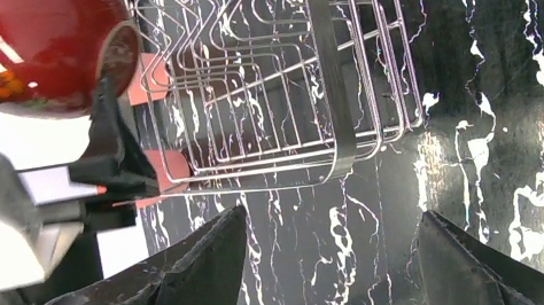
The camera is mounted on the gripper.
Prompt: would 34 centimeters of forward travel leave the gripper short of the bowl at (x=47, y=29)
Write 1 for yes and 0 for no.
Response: 0

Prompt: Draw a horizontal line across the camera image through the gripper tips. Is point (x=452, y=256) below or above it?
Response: Point (x=452, y=256) appears below the gripper tips in the camera image.

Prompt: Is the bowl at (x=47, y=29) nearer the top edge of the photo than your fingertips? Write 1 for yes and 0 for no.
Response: 1.

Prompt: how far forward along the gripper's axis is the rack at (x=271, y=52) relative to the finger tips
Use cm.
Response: The rack at (x=271, y=52): 26.6 centimeters.

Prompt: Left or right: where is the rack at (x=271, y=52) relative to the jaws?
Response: Going by the photo, left.

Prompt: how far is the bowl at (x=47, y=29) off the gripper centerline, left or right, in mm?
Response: Maybe 163 millimeters to the left.

